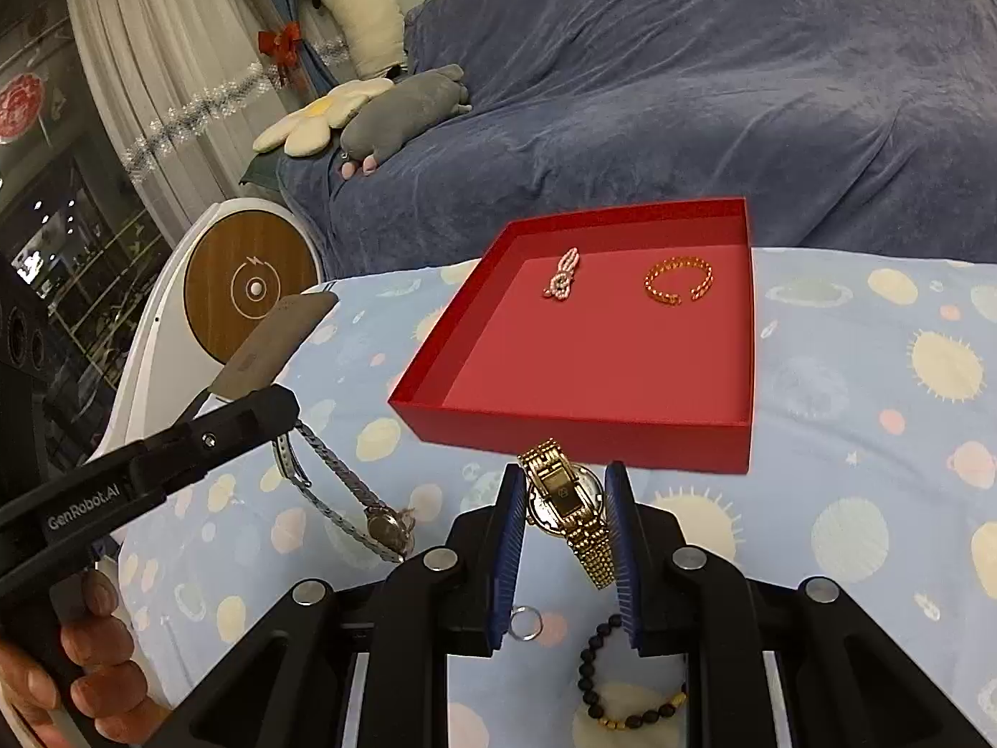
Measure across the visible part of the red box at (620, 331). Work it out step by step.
Physical size: about 24.8 cm
Endpoints: (436, 324), (752, 336)
Size in the image = sqrt((752 - 436)^2 + (336 - 324)^2) = 316 px
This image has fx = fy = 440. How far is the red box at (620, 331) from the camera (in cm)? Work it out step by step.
Distance = focal length * physical size / size in the image = 440 * 24.8 / 316 = 34.5 cm
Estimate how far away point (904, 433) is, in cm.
21.0
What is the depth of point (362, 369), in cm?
42.3
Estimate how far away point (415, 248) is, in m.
1.06
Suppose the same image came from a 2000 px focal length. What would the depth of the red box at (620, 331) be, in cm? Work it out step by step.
Distance = focal length * physical size / size in the image = 2000 * 24.8 / 316 = 157.0 cm
